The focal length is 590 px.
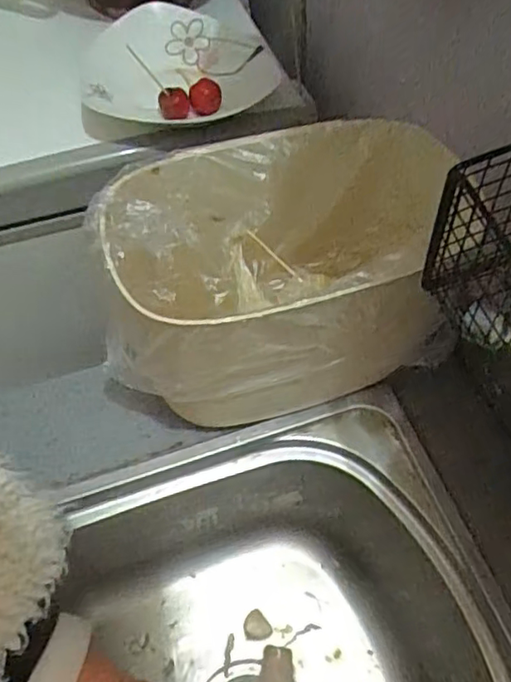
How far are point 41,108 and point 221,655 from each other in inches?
34.41

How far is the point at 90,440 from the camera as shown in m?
0.517

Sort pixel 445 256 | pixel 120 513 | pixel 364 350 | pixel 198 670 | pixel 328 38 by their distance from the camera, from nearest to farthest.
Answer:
pixel 445 256
pixel 364 350
pixel 120 513
pixel 198 670
pixel 328 38

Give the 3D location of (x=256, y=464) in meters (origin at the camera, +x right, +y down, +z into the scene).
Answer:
(0.001, 0.108, 0.516)

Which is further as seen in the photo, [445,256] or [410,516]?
[410,516]

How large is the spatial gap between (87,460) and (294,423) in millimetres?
182

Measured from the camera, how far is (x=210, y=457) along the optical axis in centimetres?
50.5

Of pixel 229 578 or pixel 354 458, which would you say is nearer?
pixel 354 458

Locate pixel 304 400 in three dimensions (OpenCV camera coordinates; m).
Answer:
(0.042, 0.051, 0.499)

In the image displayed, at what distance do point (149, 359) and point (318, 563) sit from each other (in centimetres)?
35.4

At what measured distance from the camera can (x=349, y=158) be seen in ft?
1.514

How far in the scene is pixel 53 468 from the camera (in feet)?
1.634

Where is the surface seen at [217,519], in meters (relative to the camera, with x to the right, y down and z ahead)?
(-0.038, 0.179, 0.586)

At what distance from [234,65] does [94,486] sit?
19.21 inches

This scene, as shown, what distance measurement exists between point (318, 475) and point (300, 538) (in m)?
0.132

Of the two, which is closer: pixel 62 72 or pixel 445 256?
pixel 445 256

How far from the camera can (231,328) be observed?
35.7 centimetres

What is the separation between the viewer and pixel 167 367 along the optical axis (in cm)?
39.6

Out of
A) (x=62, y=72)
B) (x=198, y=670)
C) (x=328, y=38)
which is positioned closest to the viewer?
(x=198, y=670)

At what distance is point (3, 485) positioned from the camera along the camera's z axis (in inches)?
13.67

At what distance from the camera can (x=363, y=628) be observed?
1.990ft

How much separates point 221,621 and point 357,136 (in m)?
0.491

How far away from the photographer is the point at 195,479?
50.4cm
